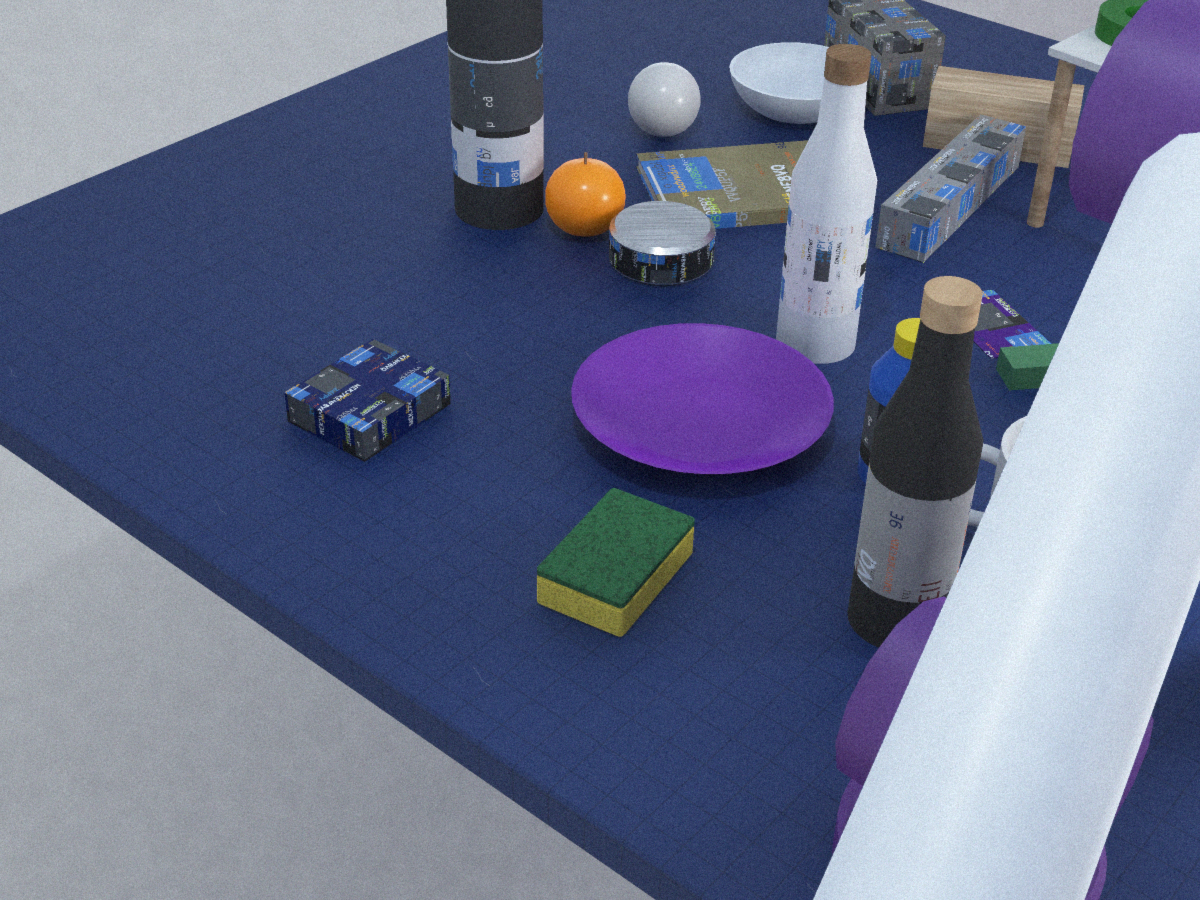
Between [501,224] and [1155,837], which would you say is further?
[501,224]

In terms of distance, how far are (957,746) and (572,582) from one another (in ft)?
1.522

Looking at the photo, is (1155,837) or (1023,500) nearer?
(1023,500)

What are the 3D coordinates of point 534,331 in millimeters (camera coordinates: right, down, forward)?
(-50, -90, 1229)

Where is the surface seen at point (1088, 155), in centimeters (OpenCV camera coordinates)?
(20.4, -12.3, 67.4)

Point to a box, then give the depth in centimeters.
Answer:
(892, 49), 150.2 centimeters

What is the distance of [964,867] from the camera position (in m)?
0.489

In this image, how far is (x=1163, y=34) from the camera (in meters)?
0.657

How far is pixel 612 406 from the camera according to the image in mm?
1137

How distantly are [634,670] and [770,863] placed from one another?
0.154 metres

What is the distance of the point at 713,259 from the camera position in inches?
51.43

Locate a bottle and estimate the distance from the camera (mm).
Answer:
[920,470], 876 mm

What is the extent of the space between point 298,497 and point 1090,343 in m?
0.606

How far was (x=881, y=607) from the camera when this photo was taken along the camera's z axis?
3.088ft

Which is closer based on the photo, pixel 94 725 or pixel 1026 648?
pixel 1026 648

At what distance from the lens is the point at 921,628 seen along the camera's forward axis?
0.759 meters

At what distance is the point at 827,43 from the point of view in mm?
1614

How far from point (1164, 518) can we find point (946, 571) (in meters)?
0.376

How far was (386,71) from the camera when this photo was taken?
160.4 cm
